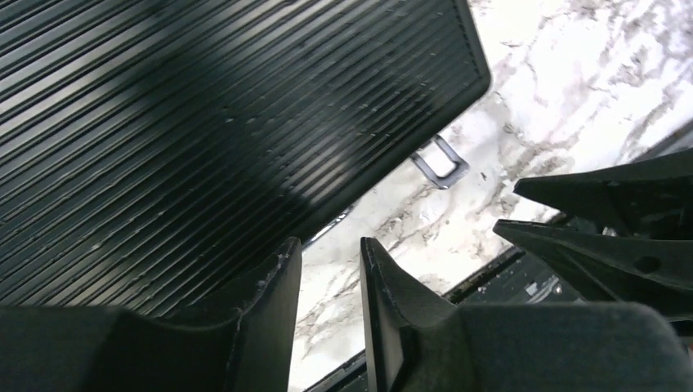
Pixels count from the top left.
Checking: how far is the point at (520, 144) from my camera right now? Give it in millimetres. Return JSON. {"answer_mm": 326}
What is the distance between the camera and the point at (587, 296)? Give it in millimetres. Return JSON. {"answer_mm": 194}
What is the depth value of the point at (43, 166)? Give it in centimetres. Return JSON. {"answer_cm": 12.2}
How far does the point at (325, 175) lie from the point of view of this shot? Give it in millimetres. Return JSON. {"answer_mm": 173}
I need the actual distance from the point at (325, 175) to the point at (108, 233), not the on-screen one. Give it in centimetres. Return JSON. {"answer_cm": 9.4}
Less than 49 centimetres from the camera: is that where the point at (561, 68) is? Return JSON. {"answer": true}
